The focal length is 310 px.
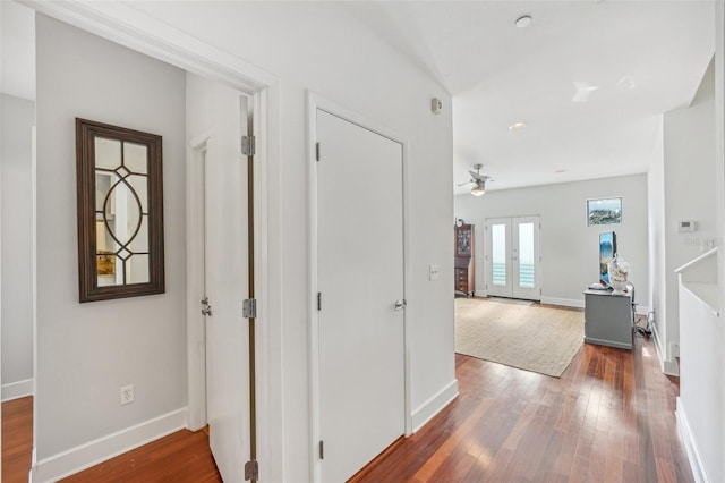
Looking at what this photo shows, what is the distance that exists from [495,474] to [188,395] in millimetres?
2210

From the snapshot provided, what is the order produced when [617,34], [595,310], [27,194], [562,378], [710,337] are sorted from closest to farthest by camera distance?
[710,337]
[617,34]
[27,194]
[562,378]
[595,310]

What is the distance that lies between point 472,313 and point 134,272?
215 inches

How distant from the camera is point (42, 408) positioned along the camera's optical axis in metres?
1.82

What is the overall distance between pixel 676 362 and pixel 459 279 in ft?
15.9

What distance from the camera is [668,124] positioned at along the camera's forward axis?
3.33 metres

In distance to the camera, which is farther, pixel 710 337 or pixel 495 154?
pixel 495 154

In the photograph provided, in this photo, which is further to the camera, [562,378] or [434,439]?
[562,378]

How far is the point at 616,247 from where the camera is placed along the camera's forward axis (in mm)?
6215

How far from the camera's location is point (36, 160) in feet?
5.94

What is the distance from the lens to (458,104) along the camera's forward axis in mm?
3180

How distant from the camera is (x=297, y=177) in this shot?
1560 mm

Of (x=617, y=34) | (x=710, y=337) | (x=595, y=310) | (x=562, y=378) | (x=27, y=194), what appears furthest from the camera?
(x=595, y=310)

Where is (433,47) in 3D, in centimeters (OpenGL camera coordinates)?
(50, 138, -221)

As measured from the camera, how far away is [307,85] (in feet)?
5.29

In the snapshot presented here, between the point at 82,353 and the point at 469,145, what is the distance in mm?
4620

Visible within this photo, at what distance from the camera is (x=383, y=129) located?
2086mm

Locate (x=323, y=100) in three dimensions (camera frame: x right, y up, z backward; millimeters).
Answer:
(-210, 757, -1677)

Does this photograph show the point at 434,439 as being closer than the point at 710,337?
No

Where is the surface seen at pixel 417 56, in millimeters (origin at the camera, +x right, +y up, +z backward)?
(404, 1362, -2297)

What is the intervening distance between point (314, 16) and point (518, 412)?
314 centimetres

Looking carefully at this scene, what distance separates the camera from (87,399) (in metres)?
1.97

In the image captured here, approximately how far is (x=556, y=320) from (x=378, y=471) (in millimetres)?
4891
